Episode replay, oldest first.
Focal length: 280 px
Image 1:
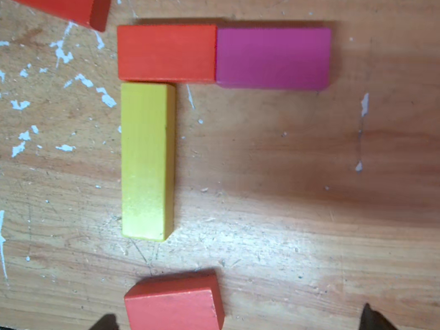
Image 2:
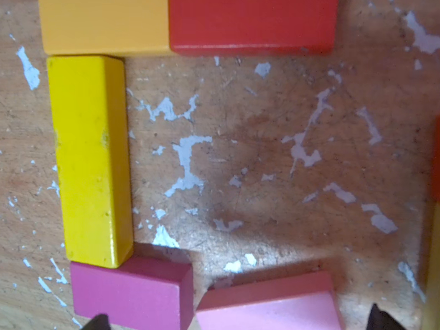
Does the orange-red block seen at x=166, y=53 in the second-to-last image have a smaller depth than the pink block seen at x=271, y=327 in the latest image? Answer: No
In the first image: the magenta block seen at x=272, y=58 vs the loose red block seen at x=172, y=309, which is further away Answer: The loose red block
